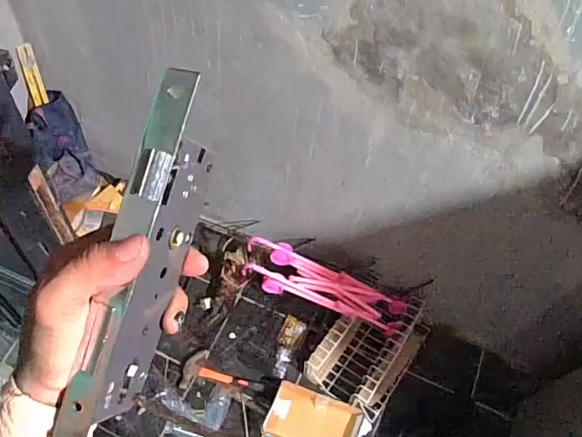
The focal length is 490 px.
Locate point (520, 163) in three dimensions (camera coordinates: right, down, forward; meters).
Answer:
(0.564, -0.137, 1.073)

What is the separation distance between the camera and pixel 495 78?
3.069 feet

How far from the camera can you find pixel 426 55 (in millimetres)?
976

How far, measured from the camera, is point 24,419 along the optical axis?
0.230 meters

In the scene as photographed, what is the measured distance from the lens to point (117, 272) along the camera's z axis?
0.221 meters

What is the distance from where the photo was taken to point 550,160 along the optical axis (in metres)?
1.031

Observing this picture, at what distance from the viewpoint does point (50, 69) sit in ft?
4.635

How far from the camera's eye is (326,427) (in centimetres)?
142.2

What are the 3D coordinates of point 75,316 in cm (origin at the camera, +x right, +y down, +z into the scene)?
(-10.9, 5.0, 22.8)

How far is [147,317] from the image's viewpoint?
269 millimetres

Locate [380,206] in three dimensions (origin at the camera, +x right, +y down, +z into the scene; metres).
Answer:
(0.263, -0.036, 1.394)

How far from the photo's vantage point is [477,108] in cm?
101.9
